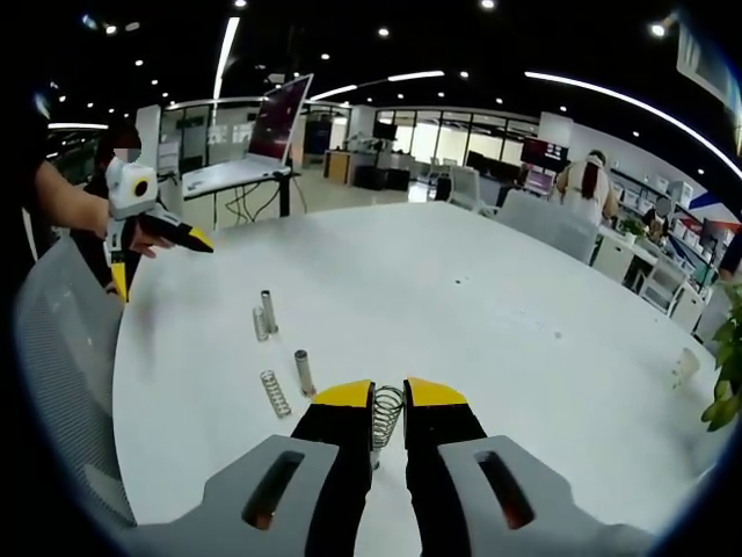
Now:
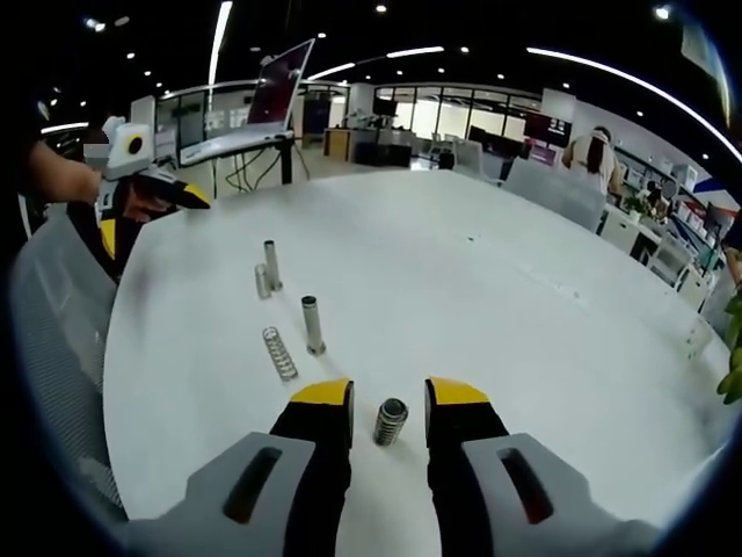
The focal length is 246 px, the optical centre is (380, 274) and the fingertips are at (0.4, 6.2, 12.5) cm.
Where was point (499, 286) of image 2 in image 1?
[482, 330]
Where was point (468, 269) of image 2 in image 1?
[455, 313]
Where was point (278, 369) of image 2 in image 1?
[275, 407]
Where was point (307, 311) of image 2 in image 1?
[299, 363]
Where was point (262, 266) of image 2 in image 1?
[259, 309]
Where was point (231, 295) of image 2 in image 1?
[231, 334]
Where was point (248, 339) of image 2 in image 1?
[247, 379]
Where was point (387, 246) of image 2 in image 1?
[377, 290]
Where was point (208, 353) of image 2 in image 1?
[211, 388]
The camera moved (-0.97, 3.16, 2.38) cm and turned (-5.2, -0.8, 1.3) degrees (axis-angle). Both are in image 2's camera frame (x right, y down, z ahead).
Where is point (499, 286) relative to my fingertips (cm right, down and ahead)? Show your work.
Same point in image 1: (482, 330)
Lens distortion: too large to triangulate
Depth ≈ 30.9 cm
Right of the camera ≈ 16.2 cm
Down from the camera ≈ 1.6 cm
From the fingertips = (right, down, depth) − fingertips = (16.2, 1.6, 30.9) − (0.4, 6.2, 12.5) = (15.8, -4.6, 18.4) cm
Between the fingers? no
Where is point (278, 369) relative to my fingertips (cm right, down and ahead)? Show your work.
Same point in image 1: (275, 407)
Lens distortion: too large to triangulate
Depth ≈ 17.9 cm
Right of the camera ≈ -8.4 cm
Down from the camera ≈ 7.8 cm
From the fingertips = (right, down, depth) − fingertips = (-8.4, 7.8, 17.9) − (0.4, 6.2, 12.5) = (-8.8, 1.6, 5.4) cm
Between the fingers? no
